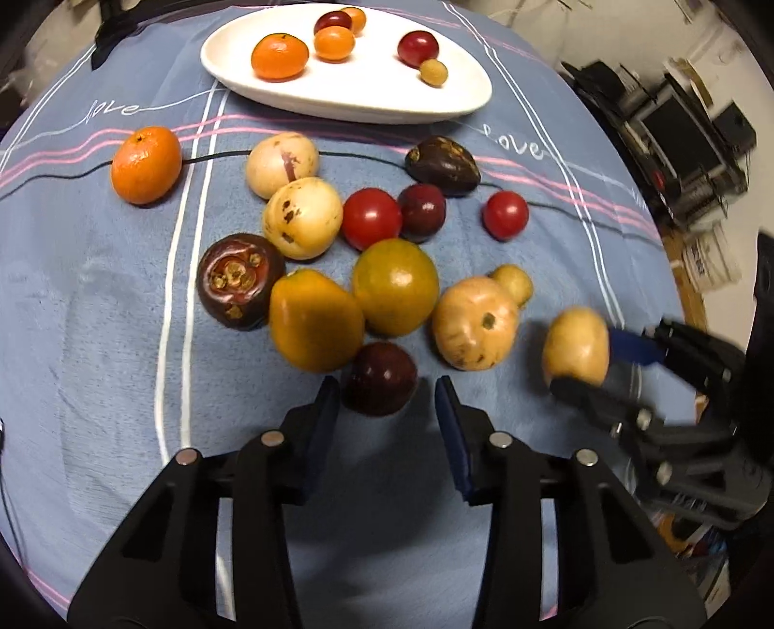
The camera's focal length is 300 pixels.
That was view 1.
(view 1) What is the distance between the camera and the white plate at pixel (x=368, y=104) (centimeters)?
13.8 cm
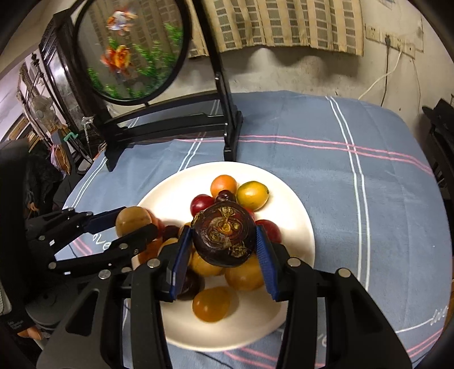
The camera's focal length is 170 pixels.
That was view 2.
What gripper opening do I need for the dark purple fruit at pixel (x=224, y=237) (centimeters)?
4.4 cm
